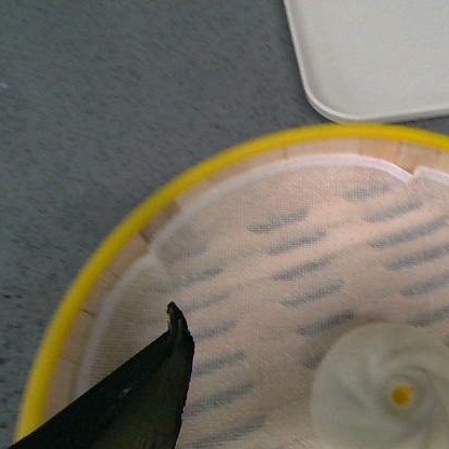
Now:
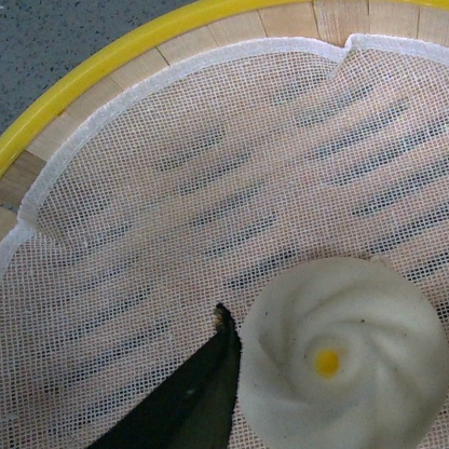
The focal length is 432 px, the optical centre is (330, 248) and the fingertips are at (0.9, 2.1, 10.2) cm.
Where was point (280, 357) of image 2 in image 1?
[363, 388]
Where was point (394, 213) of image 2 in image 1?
[432, 298]
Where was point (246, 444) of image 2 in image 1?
out of view
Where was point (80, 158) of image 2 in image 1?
[201, 211]
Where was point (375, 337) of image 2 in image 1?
[432, 382]
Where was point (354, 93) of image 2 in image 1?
[410, 205]
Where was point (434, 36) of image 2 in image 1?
out of view
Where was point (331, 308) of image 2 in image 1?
[403, 357]
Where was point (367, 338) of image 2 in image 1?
[428, 381]
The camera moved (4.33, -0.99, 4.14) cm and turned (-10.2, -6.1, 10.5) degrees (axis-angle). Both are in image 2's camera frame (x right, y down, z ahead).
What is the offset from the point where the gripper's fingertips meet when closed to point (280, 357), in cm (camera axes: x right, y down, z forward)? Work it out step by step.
Same point in image 1: (363, 388)
Lens distortion: small
Corrected for the turn = (363, 388) rotated by (10.2, 6.1, -10.5) degrees = (425, 297)
Disparity in x = 425 - 280 = 145 px
Pixels from centre = 425 - 330 = 95 px
Depth = (focal length × move right - pixels from centre × move ahead) / disparity = (432 × 4.33 - 95 × 4.14) / 145 = (1870.56 - 393.3) / 145 = 1477.26 / 145 = 10.2 cm
Right of the camera = (x - centre x) × depth / focal length = (280 - 330) × 10.2 / 432 = -1.2 cm
Down from the camera = (y - centre y) × depth / focal length = (357 - 248) × 10.2 / 432 = 2.6 cm
From the fingertips = (right, down, depth) - fingertips = (-1.2, 2.6, 10.2) - (0.9, 2.1, 10.2) = (-2.1, 0.5, 0.0) cm
Would the fingertips close on that exact spot? maybe
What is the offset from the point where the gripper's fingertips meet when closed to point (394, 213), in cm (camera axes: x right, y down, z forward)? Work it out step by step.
Same point in image 1: (432, 298)
Lens distortion: small
Corrected for the turn = (432, 298) rotated by (10.2, 6.1, -10.5) degrees = (482, 197)
Disparity in x = 482 - 394 = 88 px
Pixels from centre = 482 - 330 = 152 px
Depth = (focal length × move right - pixels from centre × move ahead) / disparity = (432 × 4.33 - 152 × 4.14) / 88 = (1870.56 - 629.28) / 88 = 1241.28 / 88 = 14.1 cm
Right of the camera = (x - centre x) × depth / focal length = (394 - 330) × 14.1 / 432 = 2.1 cm
Down from the camera = (y - centre y) × depth / focal length = (213 - 248) × 14.1 / 432 = -1.1 cm
From the fingertips = (right, down, depth) - fingertips = (2.1, -1.1, 14.1) - (0.9, 2.1, 10.2) = (1.2, -3.2, 3.9) cm
Would the fingertips close on that exact spot? no
